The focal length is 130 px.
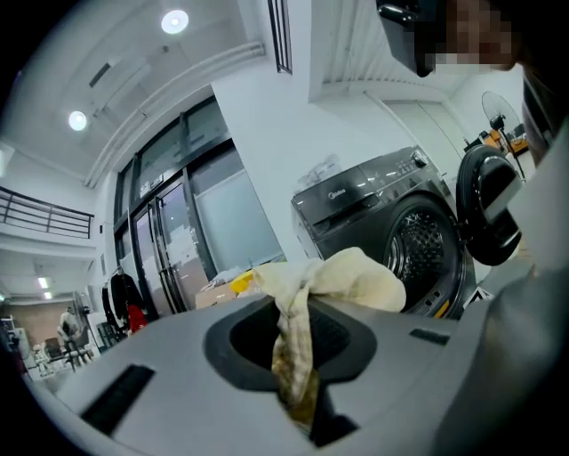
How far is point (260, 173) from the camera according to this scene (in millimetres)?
1314

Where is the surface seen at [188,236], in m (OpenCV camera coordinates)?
(-1.339, 0.139, 1.637)

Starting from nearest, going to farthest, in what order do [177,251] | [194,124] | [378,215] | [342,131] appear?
[378,215], [342,131], [177,251], [194,124]

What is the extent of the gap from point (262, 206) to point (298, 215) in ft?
3.117

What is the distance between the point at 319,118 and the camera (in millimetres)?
1387

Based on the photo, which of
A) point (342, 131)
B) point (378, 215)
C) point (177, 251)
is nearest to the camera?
point (378, 215)

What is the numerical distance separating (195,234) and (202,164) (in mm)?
1163

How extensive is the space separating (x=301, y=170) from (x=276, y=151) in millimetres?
361

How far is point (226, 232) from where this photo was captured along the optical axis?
163.3cm

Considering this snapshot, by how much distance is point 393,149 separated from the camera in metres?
1.257

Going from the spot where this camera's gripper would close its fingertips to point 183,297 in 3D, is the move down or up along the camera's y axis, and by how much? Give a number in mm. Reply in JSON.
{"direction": "down", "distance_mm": 984}

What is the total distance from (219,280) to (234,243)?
0.561 metres

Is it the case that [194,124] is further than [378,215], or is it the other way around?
[194,124]

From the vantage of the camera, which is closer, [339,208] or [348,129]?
[339,208]

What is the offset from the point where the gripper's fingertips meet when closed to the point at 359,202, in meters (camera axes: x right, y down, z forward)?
(0.184, -0.115, 0.205)

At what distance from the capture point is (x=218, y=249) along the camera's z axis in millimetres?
1605

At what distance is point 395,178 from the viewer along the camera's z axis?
31.4 centimetres

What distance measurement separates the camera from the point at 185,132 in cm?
211.7

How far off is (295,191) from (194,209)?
1.416 m

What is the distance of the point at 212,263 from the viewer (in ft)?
5.075

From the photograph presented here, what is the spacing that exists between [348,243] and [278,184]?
109.3cm

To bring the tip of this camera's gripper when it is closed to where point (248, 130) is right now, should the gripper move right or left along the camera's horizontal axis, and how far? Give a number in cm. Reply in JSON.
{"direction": "left", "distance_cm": 46.0}

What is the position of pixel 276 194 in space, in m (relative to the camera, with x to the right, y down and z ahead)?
(-0.075, -0.306, 1.260)

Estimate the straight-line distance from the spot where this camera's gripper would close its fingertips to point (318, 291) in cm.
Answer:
2.3

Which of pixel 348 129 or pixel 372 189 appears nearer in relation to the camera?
pixel 372 189

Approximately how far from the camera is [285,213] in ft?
4.006

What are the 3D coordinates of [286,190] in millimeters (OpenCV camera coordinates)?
(18, -350, 1259)
